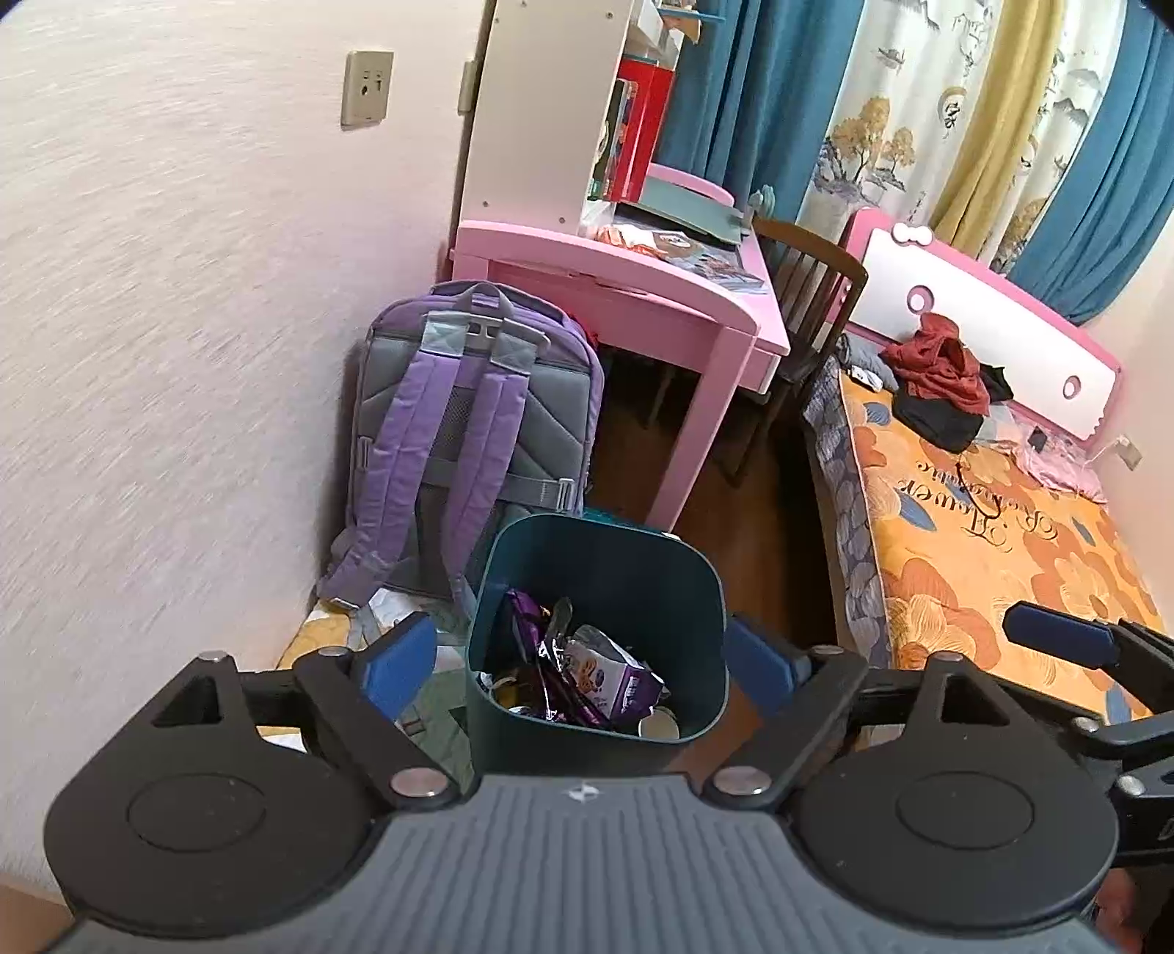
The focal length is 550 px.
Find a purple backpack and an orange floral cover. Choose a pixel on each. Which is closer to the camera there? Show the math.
Purple backpack: pixel (453, 434), depth: about 62.3 cm
Orange floral cover: pixel (1013, 558), depth: about 108.7 cm
Comparison: 62.3 < 108.7
Closer: purple backpack
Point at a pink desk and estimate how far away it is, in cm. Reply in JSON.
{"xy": [624, 294], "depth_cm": 79.8}
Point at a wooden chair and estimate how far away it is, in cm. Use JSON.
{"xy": [808, 307], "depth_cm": 161.7}
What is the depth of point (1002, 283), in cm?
144.3
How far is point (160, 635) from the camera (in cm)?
38.4
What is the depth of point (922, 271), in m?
1.513
